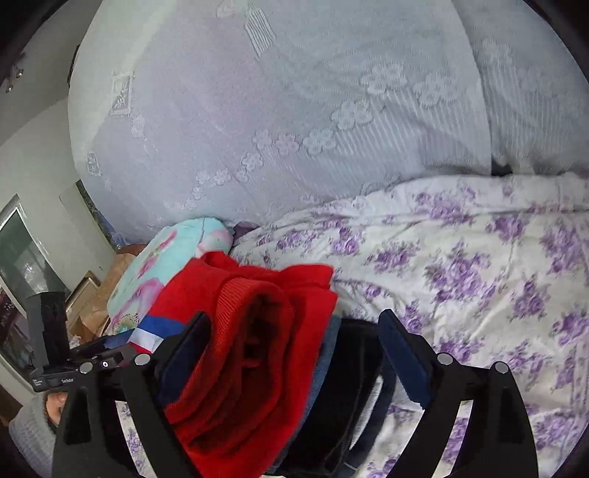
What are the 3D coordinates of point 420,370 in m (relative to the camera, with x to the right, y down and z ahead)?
(0.046, 0.044, 0.066)

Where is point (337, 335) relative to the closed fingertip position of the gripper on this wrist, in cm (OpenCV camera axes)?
(3.1, 3.1, 4.0)

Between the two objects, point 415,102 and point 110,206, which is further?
point 110,206

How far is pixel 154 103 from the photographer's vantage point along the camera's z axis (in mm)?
375

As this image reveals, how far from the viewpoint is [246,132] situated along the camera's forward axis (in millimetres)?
353

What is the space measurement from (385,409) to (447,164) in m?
0.304

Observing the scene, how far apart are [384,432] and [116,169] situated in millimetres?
1009

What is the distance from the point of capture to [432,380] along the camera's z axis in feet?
0.198

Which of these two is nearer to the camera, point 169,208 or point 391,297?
point 391,297

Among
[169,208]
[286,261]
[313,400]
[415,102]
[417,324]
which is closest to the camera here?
[313,400]

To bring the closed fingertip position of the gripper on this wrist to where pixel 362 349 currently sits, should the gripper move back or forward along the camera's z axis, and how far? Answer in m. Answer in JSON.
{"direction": "forward", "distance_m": 0.026}

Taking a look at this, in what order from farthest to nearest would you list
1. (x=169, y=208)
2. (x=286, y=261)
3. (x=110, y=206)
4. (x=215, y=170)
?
1. (x=110, y=206)
2. (x=169, y=208)
3. (x=215, y=170)
4. (x=286, y=261)

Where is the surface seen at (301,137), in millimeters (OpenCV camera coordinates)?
(8, -161, 293)

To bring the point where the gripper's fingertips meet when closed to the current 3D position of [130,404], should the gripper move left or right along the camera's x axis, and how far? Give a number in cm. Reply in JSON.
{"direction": "left", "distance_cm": 5.2}

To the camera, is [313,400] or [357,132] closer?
[313,400]

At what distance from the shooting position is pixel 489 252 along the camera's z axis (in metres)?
0.185

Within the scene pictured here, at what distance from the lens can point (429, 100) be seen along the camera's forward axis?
171mm

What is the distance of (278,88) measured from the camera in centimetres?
25.6

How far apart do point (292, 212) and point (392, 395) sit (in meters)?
0.343

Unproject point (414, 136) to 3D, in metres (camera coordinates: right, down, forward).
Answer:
(0.137, -0.132, 0.213)

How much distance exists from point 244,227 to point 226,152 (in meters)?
0.228

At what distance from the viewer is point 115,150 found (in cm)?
53.4

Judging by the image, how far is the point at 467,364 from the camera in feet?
0.588

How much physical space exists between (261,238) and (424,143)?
1.155 ft

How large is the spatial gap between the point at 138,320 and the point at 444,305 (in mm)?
562

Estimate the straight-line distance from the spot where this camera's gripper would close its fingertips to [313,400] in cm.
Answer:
7.3

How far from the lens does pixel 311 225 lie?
359mm
